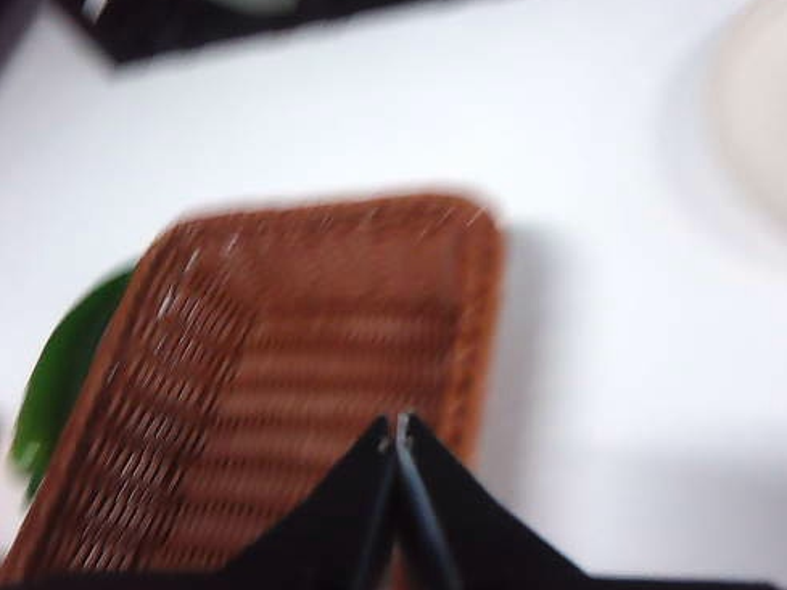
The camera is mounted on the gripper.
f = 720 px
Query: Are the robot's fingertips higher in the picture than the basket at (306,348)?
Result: no
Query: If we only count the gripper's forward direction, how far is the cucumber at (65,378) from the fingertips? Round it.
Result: 22 cm
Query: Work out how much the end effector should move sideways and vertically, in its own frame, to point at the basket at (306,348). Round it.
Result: left by 5 cm / down by 9 cm
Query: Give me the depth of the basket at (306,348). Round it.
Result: 37 cm
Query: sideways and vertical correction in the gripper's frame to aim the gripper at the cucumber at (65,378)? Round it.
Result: left by 17 cm / down by 10 cm
